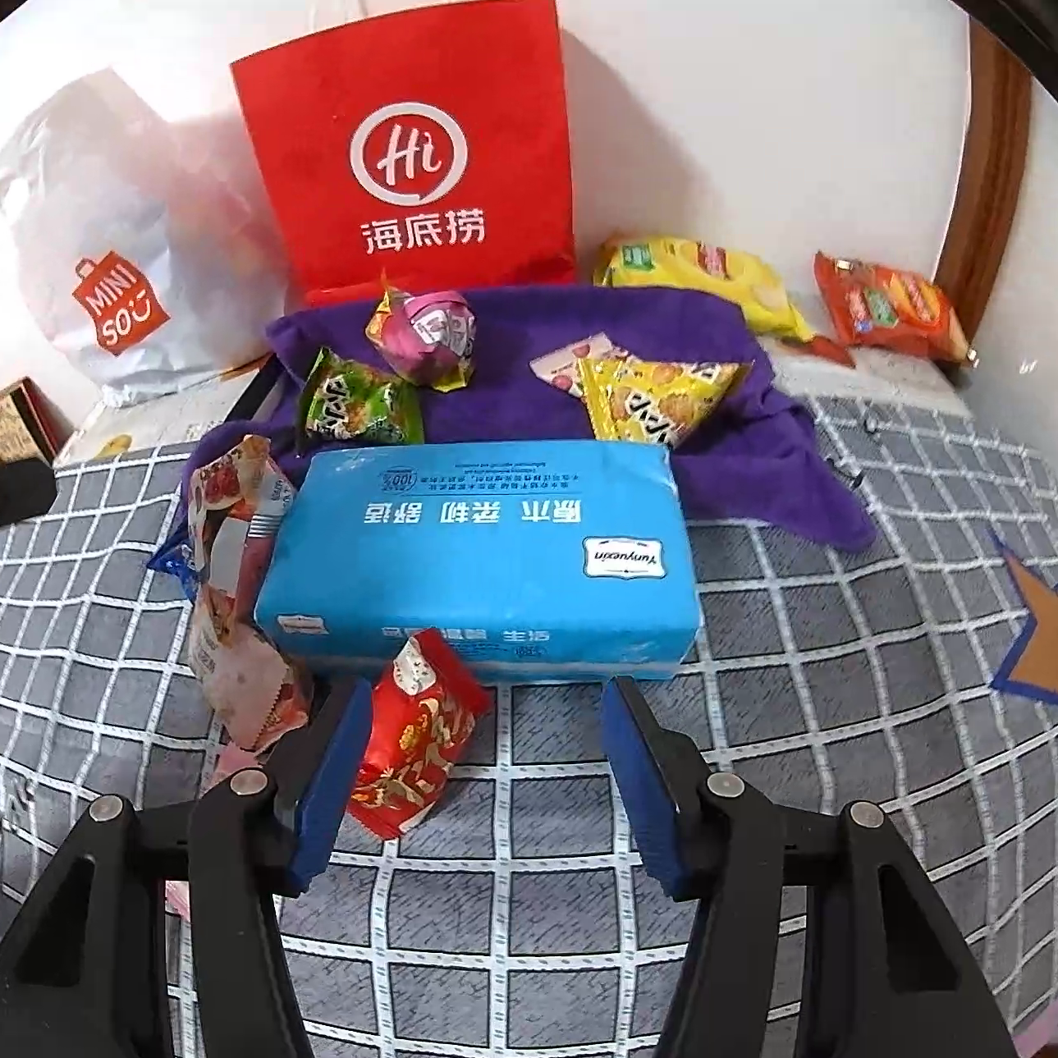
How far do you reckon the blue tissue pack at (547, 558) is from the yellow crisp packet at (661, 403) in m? 0.119
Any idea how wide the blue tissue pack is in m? 0.091
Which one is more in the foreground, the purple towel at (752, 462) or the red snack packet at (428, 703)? red snack packet
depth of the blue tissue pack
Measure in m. 0.164
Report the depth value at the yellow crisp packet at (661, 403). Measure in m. 0.229
